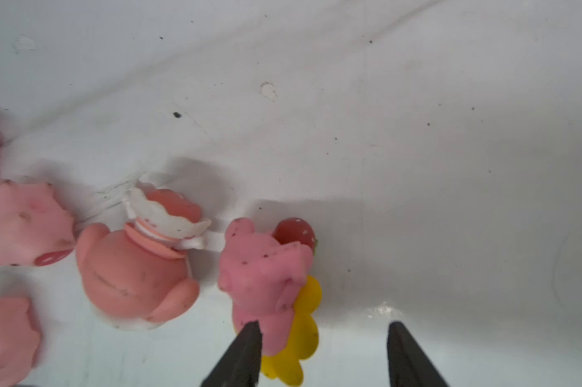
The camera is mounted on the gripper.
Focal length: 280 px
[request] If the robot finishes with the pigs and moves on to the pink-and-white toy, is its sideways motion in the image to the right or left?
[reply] right
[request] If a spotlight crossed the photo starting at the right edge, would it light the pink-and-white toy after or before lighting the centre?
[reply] after
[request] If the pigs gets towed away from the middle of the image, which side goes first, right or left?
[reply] left
